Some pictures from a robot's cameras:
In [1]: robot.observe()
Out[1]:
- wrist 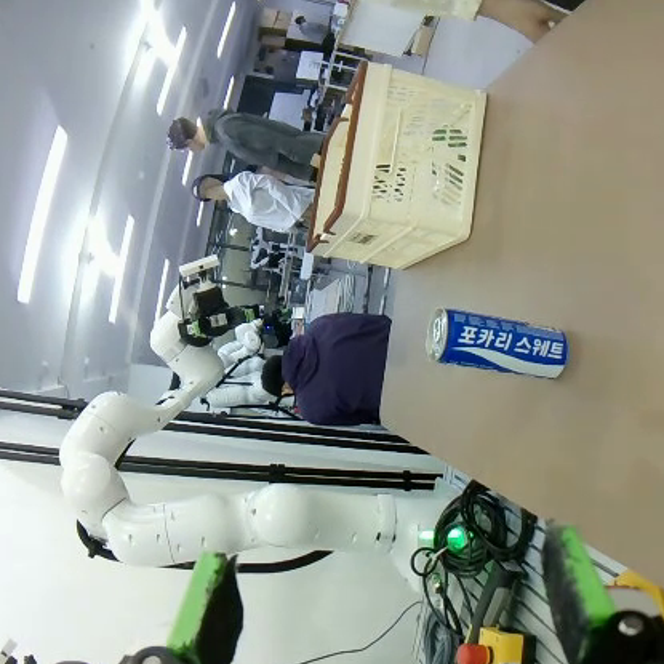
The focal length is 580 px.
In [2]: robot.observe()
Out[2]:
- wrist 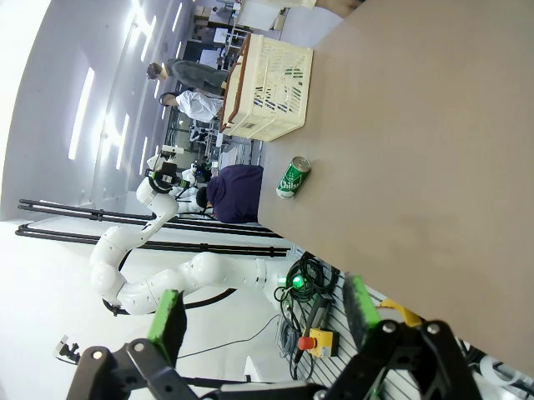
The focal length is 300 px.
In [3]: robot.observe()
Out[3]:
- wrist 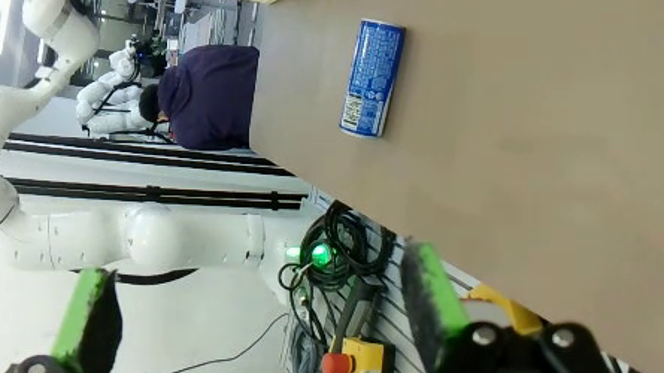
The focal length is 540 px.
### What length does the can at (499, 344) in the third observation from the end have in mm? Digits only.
137

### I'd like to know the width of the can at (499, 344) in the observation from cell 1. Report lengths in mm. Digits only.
49

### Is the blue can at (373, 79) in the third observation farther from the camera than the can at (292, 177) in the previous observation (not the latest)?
no

